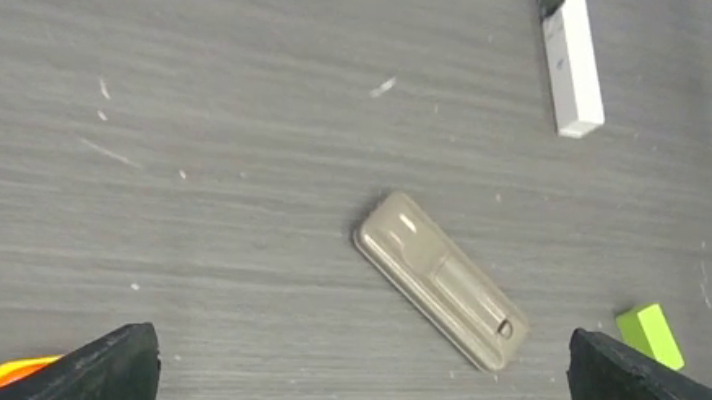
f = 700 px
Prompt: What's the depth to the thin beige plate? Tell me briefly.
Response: Depth: 44.8 centimetres.

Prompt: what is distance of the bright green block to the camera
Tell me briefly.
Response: Close to 51.3 centimetres.

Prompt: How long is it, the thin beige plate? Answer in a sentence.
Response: I make the thin beige plate about 13.2 centimetres.

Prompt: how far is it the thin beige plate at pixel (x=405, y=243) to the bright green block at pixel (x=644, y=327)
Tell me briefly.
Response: Straight line: 19.9 centimetres.

